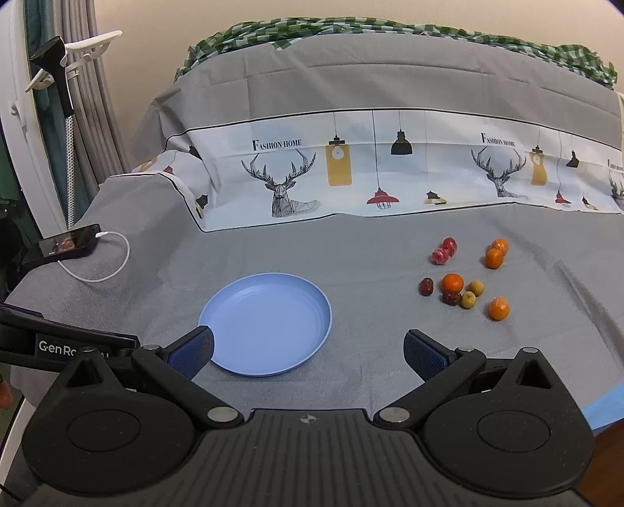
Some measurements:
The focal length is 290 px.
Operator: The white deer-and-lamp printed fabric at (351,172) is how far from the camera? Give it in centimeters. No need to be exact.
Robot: Maybe 72 cm.
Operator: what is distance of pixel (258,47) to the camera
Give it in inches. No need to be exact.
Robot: I'd estimate 24 in.
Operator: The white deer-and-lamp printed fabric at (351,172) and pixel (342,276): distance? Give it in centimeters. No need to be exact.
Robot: 34 cm
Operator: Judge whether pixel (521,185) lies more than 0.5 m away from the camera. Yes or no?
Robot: Yes
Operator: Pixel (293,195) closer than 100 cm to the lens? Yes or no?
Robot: Yes
